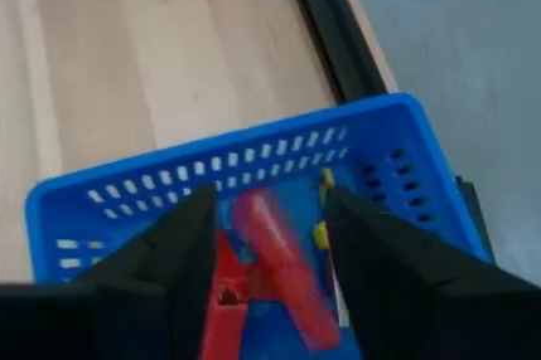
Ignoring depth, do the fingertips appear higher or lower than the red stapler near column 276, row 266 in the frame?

higher

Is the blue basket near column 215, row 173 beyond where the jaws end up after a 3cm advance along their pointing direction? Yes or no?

yes

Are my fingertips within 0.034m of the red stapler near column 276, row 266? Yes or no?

no

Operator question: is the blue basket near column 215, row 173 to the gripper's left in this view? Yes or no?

yes

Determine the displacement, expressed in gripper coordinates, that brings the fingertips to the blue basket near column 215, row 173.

2.0cm left, 2.0cm down, 6.0cm forward

